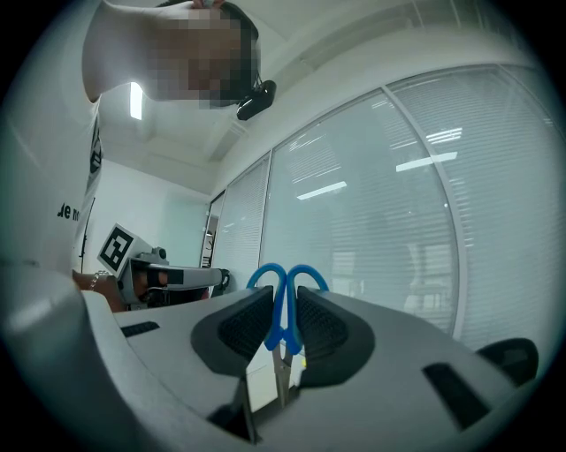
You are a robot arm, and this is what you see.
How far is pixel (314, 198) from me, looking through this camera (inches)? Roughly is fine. 29
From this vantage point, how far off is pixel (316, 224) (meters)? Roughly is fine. 0.70
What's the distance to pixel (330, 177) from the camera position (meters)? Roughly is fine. 0.70
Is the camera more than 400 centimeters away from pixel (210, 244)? Nope
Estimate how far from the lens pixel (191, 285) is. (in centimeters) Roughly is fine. 15
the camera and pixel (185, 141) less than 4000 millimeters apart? Yep
